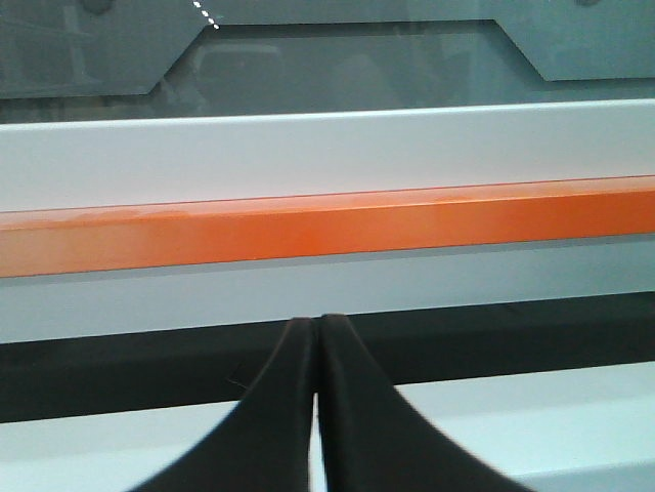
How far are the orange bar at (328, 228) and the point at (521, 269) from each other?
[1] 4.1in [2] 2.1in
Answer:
[1]
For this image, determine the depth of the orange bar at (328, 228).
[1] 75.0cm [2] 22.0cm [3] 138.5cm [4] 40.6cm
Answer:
[2]
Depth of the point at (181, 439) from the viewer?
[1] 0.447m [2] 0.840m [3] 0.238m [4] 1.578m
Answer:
[3]
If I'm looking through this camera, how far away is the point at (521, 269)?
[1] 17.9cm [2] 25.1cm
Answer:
[2]
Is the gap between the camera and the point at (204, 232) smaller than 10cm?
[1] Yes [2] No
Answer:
[2]
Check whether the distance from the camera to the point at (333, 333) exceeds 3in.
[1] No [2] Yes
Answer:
[2]
